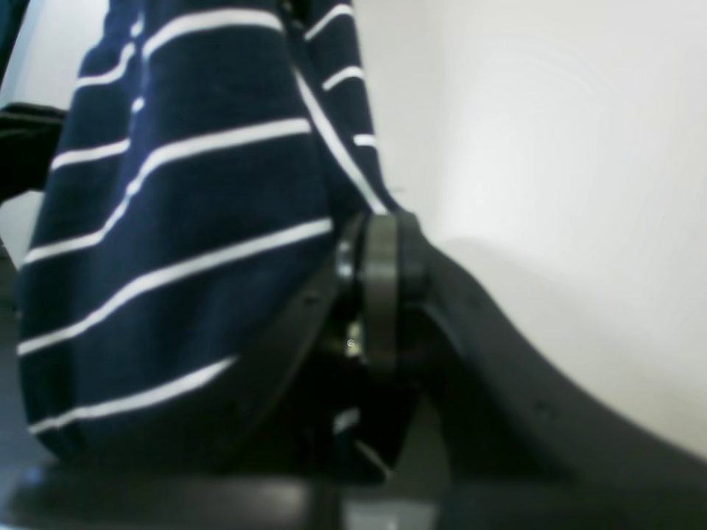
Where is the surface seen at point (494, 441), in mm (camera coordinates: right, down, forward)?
(23, 28, 62)

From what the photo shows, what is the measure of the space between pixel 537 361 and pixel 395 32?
0.473ft

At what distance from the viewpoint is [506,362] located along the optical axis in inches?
2.56

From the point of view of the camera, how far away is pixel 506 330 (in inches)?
2.83

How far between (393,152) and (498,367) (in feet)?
0.356

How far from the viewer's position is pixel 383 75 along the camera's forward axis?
0.160m

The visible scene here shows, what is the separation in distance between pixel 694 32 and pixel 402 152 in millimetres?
91

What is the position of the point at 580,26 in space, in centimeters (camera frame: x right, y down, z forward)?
(6.9, -7.2, 11.6)

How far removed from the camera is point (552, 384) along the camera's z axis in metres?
0.060

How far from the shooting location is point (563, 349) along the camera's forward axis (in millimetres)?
115

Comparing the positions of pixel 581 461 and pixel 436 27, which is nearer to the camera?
pixel 581 461

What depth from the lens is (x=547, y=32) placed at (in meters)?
0.122

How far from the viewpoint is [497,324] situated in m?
0.074

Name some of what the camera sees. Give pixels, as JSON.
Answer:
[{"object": "cloth", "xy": [176, 242]}]

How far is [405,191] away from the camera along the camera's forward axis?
151 millimetres

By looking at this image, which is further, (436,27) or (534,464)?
(436,27)

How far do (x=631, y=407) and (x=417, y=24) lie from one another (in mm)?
149

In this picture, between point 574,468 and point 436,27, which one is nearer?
point 574,468
